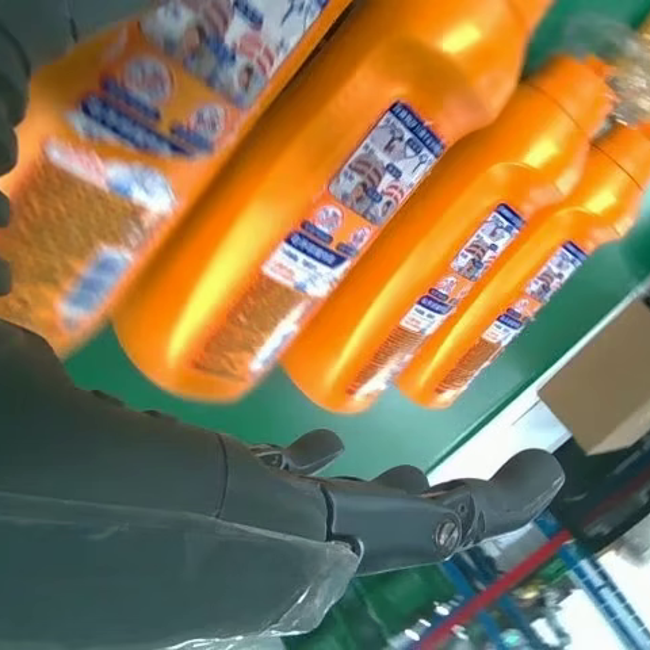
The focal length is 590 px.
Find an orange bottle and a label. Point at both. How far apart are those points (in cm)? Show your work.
Orange bottle: pixel (588, 220), depth ≈ 43.2 cm
Label: pixel (387, 165), depth ≈ 28.4 cm
Gap in the image plane ≈ 14.4 cm
Depth gap = 43.2 - 28.4 = 14.8 cm
Straight-line distance = √(gap in the image plane² + depth gap²) = √(14.4² + 14.8²) = 20.6 cm
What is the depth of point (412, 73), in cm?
26.1
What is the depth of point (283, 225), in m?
0.275
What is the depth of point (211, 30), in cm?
18.6
